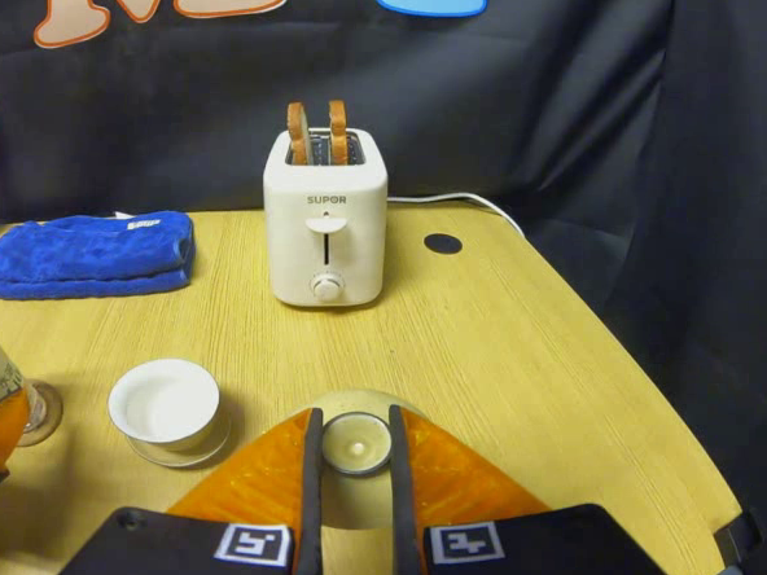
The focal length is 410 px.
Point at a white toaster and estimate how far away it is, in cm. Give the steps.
Position in the image: (323, 200)
Endpoints: (266, 217), (385, 217)
Apparent size = 385 - 266 = 119 px
Actual size ≈ 11.6 cm
Depth = focal length × actual size / apparent size = 410 × 11.6 / 119 = 40.0 cm
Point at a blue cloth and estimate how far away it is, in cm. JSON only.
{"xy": [70, 258], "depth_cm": 46.6}
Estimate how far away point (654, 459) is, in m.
0.241
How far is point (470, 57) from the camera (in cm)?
54.7
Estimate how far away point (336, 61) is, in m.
0.555
